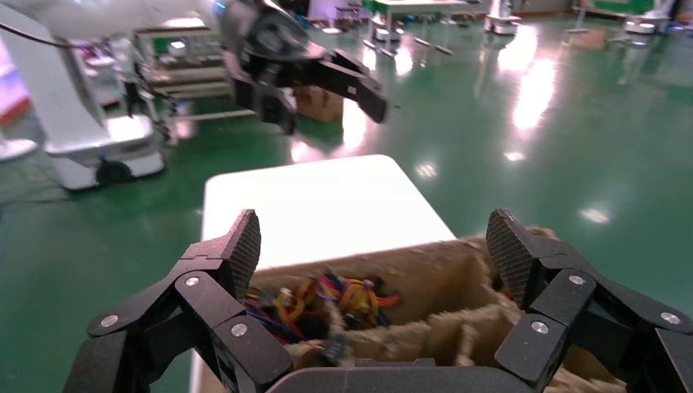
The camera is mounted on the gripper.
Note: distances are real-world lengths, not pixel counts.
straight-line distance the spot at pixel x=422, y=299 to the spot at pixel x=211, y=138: 2.4 m.
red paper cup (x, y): Not in the image.
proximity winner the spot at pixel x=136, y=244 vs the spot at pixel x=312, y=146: The spot at pixel x=136, y=244.
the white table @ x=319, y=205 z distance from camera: 0.9 m.
